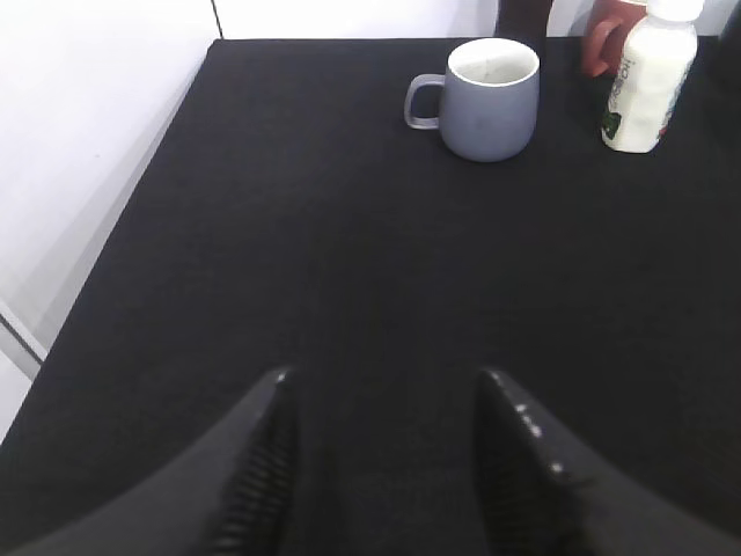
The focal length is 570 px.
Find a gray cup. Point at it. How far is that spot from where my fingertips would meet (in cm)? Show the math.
Where the fingertips would meet: at (383, 427), depth ≈ 12.0 cm
Gray cup: at (503, 127), depth ≈ 49.6 cm
Forward = object depth − fingertip depth = 49.6 − 12.0 = 37.6 cm
Right of the fingertips ≈ 11.2 cm
Down from the fingertips ≈ -14.9 cm
Straight-line distance = √(forward² + right² + down²) = √(37.6² + 11.2² + (-14.9)²) = 42.0 cm
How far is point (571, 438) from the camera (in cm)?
9.4
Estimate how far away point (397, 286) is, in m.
0.43
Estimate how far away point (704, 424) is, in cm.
34.8
